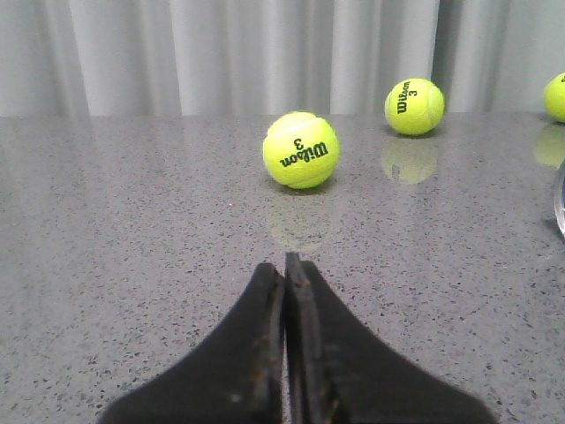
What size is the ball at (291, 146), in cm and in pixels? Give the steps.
Physical span ~ 6.4 cm
Opposite edges: (266, 135), (334, 166)
Apparent span = sqrt((334 - 266)**2 + (166 - 135)**2) = 75 px
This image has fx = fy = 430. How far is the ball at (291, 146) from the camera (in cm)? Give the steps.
Distance from the camera = focal length * physical span / apparent span = 430 * 6.4 / 75 = 36.7 cm
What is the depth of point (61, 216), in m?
0.349
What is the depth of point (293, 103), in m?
0.654
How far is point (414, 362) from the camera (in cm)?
20.0
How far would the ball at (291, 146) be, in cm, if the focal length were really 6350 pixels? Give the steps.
Distance from the camera = focal length * physical span / apparent span = 6350 * 6.4 / 75 = 541.9 cm
